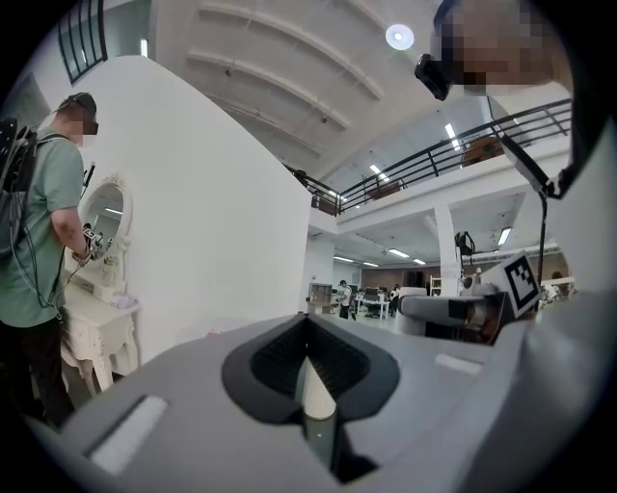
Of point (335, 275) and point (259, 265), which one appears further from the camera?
point (335, 275)

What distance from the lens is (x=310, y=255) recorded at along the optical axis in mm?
4247

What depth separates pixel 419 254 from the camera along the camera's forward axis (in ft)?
15.870

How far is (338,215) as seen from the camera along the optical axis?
11.827ft

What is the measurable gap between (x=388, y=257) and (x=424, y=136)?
4524 mm

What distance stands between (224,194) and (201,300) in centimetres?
81.3

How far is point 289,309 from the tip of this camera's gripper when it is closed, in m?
1.195

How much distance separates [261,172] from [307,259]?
316.0cm

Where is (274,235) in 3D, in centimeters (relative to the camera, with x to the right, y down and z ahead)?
(-28.5, -8.7, 121.1)

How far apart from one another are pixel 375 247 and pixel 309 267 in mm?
2181

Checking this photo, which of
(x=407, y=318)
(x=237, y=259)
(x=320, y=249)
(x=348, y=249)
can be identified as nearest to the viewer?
(x=407, y=318)

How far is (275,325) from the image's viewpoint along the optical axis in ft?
0.308

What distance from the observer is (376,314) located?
5015mm

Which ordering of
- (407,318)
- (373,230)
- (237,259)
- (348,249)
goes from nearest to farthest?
1. (407,318)
2. (237,259)
3. (373,230)
4. (348,249)

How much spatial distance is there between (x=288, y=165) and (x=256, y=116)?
2301 millimetres

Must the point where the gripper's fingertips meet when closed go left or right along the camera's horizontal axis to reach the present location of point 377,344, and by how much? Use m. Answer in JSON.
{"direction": "right", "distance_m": 0.026}

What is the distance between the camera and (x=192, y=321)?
78.6 centimetres

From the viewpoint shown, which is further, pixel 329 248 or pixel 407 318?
pixel 329 248

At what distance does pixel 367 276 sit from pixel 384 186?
414.3 cm

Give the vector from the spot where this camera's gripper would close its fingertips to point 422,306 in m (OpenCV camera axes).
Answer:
(0.118, 0.014, 0.019)

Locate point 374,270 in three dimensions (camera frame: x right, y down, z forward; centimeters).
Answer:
(275.7, 101.8, 568.5)

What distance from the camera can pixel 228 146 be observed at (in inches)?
42.25

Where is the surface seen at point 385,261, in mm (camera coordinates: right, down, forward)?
(3145, 646, 5516)

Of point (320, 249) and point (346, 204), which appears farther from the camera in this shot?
point (320, 249)

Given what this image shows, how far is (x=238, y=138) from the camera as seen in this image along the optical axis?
1.130 m

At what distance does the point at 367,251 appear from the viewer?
511.5 cm

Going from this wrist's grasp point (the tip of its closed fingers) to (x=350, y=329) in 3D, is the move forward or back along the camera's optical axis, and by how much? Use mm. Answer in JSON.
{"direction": "back", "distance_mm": 27}
